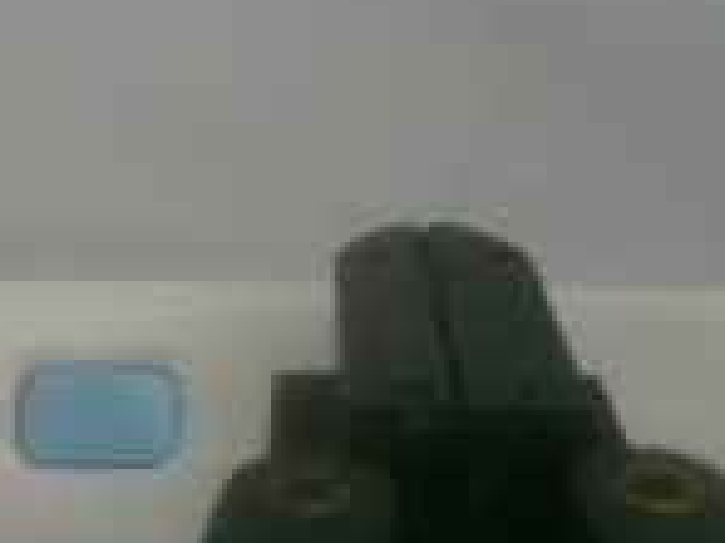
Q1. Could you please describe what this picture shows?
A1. A blurry view shows a dark two-fingered gripper in front of a white surface with a light blue rounded rectangle on the left, and a plain grey area above.

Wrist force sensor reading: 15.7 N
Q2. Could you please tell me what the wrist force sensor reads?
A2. 15.7 N

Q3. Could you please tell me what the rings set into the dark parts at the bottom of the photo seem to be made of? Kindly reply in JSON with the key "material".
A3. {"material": "brass-coloured metal"}

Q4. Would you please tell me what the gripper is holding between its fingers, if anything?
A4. Nothing visible; the fingers look closed.

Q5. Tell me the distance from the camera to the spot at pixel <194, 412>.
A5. That's 122mm.

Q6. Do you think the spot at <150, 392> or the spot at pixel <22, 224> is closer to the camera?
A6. It's the spot at <150, 392>.

